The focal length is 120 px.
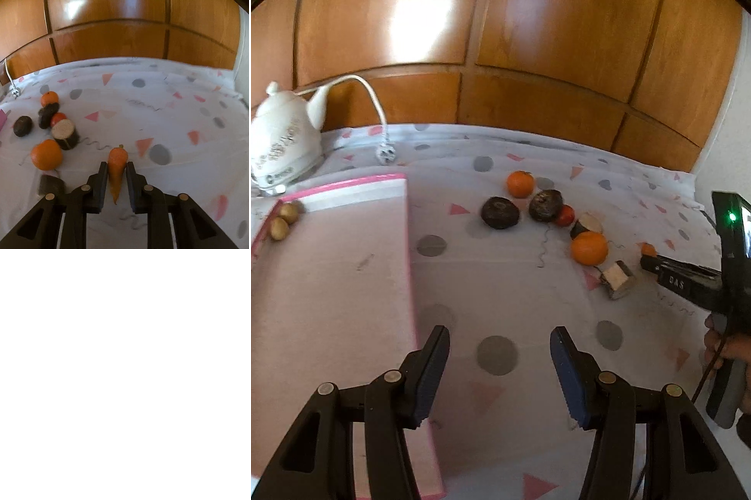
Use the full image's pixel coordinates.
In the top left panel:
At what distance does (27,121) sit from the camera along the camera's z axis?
15.5cm

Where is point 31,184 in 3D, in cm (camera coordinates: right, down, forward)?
(-11.8, 7.5, 10.1)

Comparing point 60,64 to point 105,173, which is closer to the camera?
point 105,173

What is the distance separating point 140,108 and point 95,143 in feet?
0.32

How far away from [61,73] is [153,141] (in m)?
0.34

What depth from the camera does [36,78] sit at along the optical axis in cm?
32.3

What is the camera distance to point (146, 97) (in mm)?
224

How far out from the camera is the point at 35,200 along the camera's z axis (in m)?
0.09

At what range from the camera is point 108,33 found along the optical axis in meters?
0.29

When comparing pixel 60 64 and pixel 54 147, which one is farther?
pixel 60 64

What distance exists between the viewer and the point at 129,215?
0.300 ft

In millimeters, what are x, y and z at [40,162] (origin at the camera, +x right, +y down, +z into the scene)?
(-94, 41, 102)

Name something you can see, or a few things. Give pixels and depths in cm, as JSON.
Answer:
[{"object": "small red fruit", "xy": [58, 118], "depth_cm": 15.6}, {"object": "carrot", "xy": [117, 162], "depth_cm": 11.0}]

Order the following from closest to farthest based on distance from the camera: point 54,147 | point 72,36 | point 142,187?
point 142,187
point 54,147
point 72,36

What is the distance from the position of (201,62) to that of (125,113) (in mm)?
411

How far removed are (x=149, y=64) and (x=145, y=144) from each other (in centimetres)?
28.9

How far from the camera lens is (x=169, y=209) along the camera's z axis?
0.200ft

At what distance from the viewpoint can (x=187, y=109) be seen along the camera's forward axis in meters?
0.21
